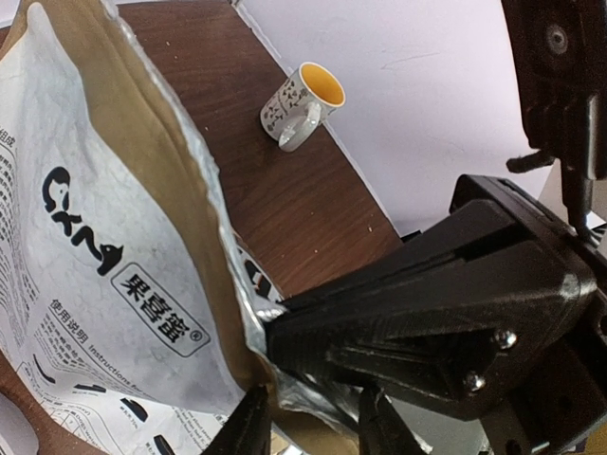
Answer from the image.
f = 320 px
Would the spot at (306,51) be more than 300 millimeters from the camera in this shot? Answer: Yep
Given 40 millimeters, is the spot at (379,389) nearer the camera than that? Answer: Nope
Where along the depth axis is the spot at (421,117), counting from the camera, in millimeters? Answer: 551 millimeters
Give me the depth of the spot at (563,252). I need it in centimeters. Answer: 7.0 centimeters
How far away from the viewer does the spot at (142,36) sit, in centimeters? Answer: 40.5 centimeters
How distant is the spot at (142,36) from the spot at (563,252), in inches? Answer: 23.1 inches
